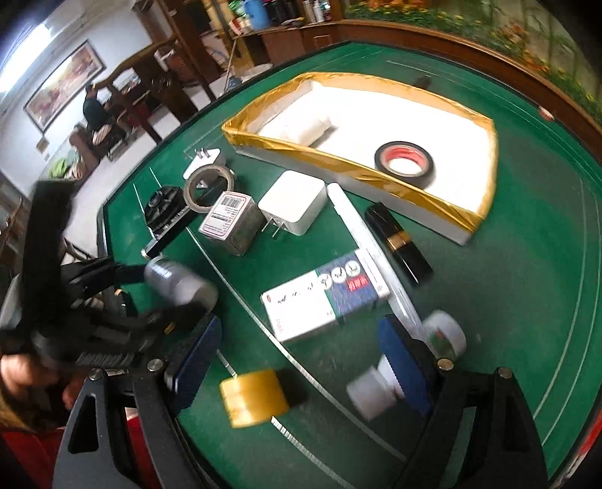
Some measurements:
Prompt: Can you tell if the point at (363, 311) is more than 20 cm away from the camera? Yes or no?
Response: no

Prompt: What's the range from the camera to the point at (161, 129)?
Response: about 225.0 cm

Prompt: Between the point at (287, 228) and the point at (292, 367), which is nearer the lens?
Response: the point at (292, 367)

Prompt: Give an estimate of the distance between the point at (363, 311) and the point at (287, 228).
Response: about 8.7 cm

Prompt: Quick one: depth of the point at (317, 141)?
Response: about 22.9 cm

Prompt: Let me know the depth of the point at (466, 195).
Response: about 15.7 cm

